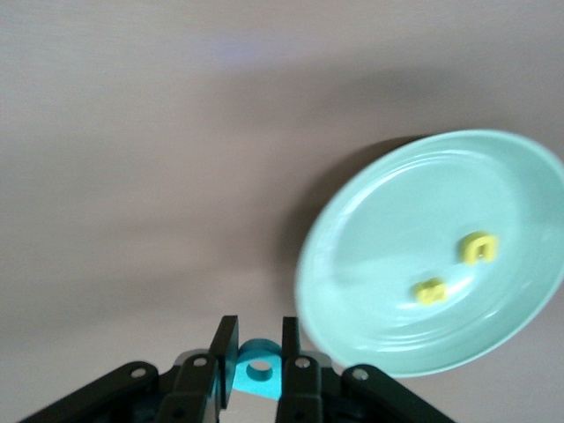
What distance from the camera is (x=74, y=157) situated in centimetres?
19.9

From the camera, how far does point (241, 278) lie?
24.6 centimetres

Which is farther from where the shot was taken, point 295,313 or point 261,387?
point 295,313

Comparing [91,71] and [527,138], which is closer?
[91,71]

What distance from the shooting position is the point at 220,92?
7.65 inches

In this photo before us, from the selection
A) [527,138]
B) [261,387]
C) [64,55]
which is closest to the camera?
[261,387]

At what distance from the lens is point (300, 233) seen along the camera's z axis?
0.777 ft

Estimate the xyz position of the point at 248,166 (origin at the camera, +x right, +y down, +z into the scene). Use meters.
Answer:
(-0.023, -0.029, 0.213)

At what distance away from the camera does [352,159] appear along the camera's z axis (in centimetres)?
22.0

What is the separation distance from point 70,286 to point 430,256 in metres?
0.257

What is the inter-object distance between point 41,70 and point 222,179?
111 millimetres

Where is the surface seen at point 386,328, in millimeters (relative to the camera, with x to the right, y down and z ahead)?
(83, 93, 275)

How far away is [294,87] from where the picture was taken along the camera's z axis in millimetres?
198

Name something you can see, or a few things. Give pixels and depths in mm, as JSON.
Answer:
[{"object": "green plate", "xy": [370, 263], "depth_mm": 248}]

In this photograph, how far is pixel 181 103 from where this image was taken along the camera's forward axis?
194 millimetres

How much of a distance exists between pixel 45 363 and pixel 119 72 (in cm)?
22.3

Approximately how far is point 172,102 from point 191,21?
0.044 meters

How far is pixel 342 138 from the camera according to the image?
0.213 metres
